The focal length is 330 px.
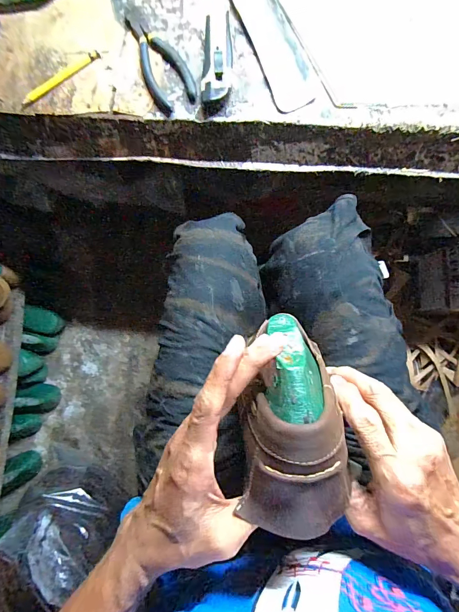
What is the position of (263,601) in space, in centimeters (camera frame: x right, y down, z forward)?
(2.5, 22.0, 24.9)

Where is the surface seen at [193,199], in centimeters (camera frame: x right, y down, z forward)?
(-6.7, -19.6, 61.4)

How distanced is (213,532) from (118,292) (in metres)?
0.799

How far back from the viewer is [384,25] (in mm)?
410

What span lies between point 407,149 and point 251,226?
0.982 ft

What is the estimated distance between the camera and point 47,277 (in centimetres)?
86.1

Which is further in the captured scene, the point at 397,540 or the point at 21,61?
the point at 21,61

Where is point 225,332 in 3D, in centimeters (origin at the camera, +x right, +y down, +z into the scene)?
(-0.5, 3.3, 41.2)

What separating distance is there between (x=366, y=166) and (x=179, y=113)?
257mm

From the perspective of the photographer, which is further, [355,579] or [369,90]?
[369,90]

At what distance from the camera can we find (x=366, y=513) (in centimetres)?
26.3

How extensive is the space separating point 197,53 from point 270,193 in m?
0.268

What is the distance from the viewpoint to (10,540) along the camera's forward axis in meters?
0.725

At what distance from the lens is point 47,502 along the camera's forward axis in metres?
0.747

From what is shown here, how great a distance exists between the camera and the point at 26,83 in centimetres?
43.3

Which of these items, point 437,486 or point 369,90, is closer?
point 437,486

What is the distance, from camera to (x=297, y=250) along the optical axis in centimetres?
43.1

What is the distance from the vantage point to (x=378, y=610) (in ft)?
0.780

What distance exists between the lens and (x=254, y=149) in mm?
457

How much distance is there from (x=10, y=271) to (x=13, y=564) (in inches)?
24.88

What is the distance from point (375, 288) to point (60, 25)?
0.533m
